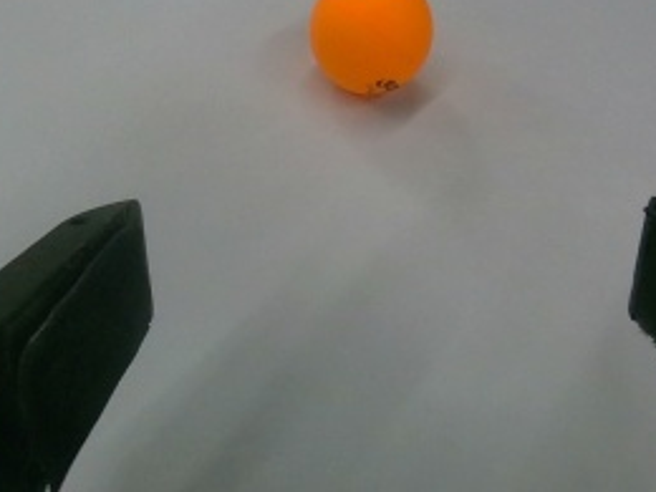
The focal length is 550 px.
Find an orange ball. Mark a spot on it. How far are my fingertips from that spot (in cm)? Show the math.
Where the fingertips would meet: at (382, 225), depth: about 11.4 cm
Orange ball: at (369, 21), depth: about 16.4 cm
Ahead = object depth - fingertip depth = 16.4 - 11.4 = 5.0 cm
Right of the fingertips: about 0.0 cm
Down from the fingertips: about -5.8 cm
Total distance = sqrt(ahead^2 + right^2 + down^2) = sqrt(5.0^2 + 0.0^2 + (-5.8)^2) = 7.7 cm
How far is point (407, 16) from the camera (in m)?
0.166
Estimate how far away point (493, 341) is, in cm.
14.1
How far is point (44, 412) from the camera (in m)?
0.063
